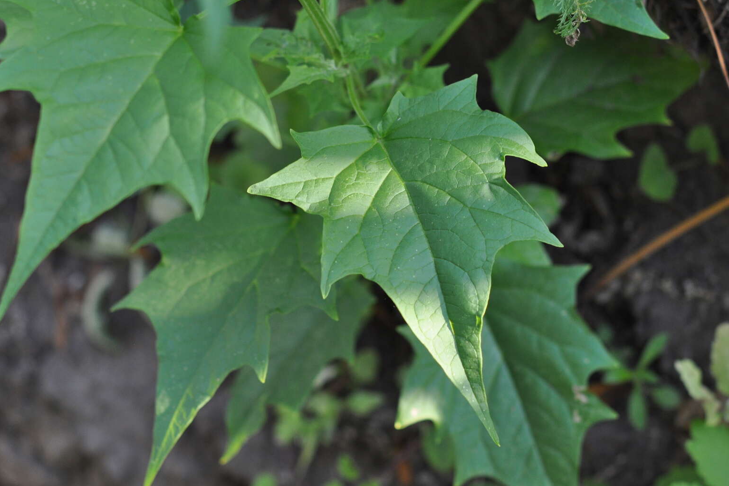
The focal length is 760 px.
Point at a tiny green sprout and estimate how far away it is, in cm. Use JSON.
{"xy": [645, 383], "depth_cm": 29.4}
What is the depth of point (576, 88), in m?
0.270
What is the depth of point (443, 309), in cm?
18.2
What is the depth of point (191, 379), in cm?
21.4
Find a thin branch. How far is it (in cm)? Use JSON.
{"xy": [705, 21], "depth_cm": 23.8}
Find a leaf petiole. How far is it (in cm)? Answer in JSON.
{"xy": [458, 21], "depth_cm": 24.5}
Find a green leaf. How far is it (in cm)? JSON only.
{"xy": [418, 214], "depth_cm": 19.3}
